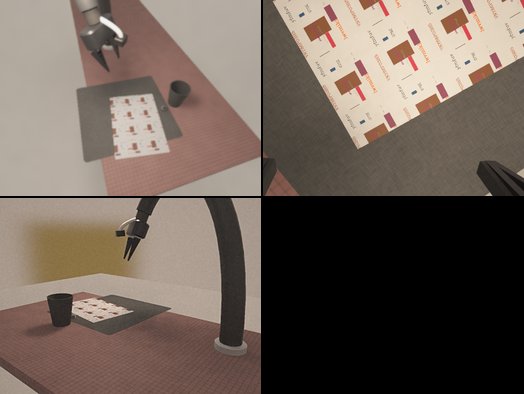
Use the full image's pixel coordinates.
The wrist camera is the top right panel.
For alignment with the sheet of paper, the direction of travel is right.
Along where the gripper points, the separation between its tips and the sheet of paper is 23.8 cm.
